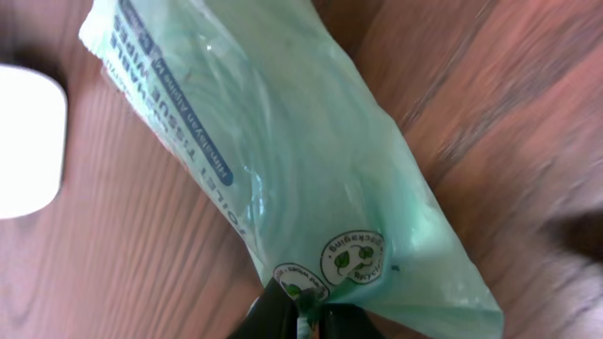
**Is the surface at (122, 128) more in the foreground than the surface at (496, 143)? Yes or no?**
no

**When you look at this picture and think about how far things are from the camera, which would you say is nearer, the surface at (199, 253) or the surface at (409, 80)?**
the surface at (409, 80)

**I'm wondering how far the surface at (409, 80) is from the surface at (353, 224).**
about 4.0 centimetres

**Can you tell how far the surface at (242, 51) is from the camera?**
about 8.0 centimetres

